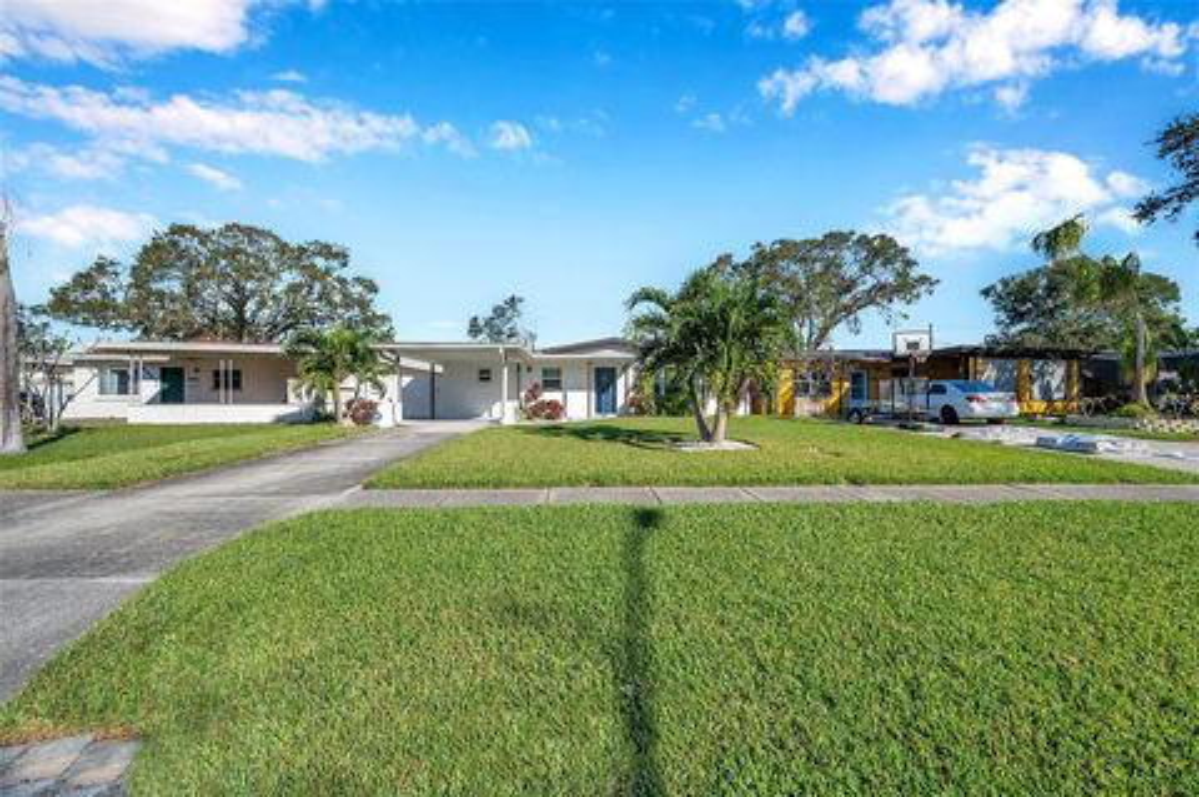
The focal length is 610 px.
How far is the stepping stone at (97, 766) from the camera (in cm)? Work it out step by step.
Edge pixels: (67, 786), (138, 745)
Physical span ≈ 31.1 cm
Span in the image = √((138 - 67)² + (786 - 745)²) = 82 px
Distance from the camera = focal length × physical span / span in the image = 610 × 31.1 / 82 = 231.4 cm
